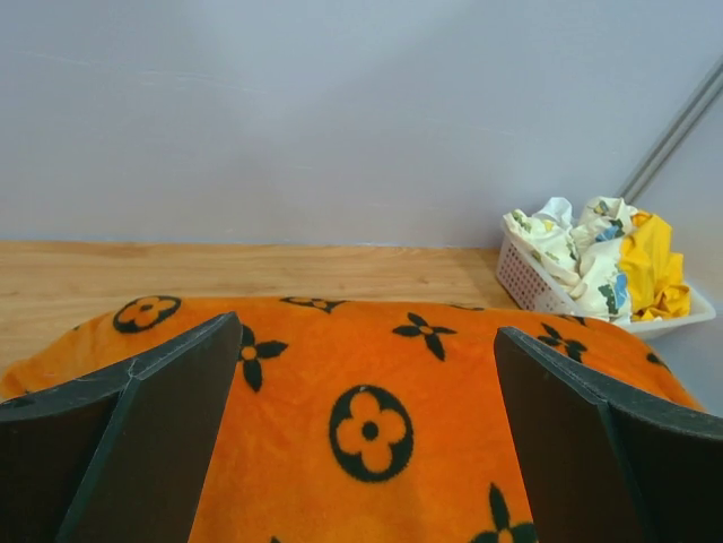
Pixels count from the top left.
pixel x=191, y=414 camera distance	4.4 inches
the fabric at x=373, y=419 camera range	11.4 inches
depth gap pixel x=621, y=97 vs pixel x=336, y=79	6.9 inches
